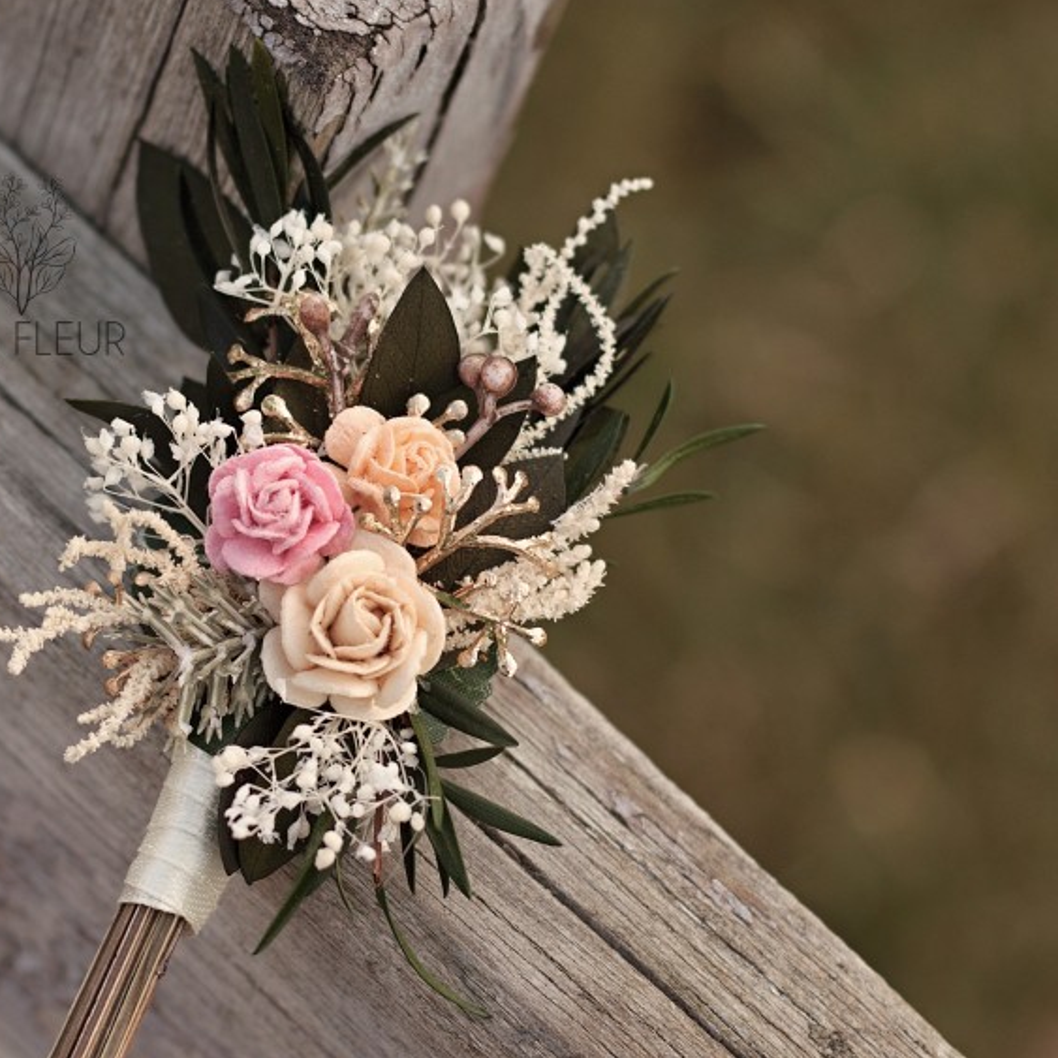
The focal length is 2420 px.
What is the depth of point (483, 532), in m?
0.315
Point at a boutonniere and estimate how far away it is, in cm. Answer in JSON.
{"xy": [331, 536], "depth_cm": 30.4}
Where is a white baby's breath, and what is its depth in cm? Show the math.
Location: (327, 786)
Endpoints: (220, 786), (420, 790)
Apparent size = √((420 − 220)² + (790 − 786)²) = 200 px
Actual size ≈ 2.5 cm
Distance = focal length × actual size / apparent size = 2420 × 2.5 / 200 = 30.2 cm
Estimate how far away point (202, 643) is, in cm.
31.2
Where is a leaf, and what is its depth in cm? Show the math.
Location: (170, 239)
Endpoints: (149, 143), (198, 344)
Apparent size = √((198 − 149)² + (344 − 143)²) = 207 px
Actual size ≈ 3.0 cm
Distance = focal length × actual size / apparent size = 2420 × 3.0 / 207 = 35.1 cm
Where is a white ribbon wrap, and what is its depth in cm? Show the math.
Location: (181, 844)
Endpoints: (171, 914), (194, 746)
Apparent size = √((194 − 171)² + (914 − 746)²) = 170 px
Actual size ≈ 2.2 cm
Distance = focal length × actual size / apparent size = 2420 × 2.2 / 170 = 31.3 cm
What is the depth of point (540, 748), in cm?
34.4
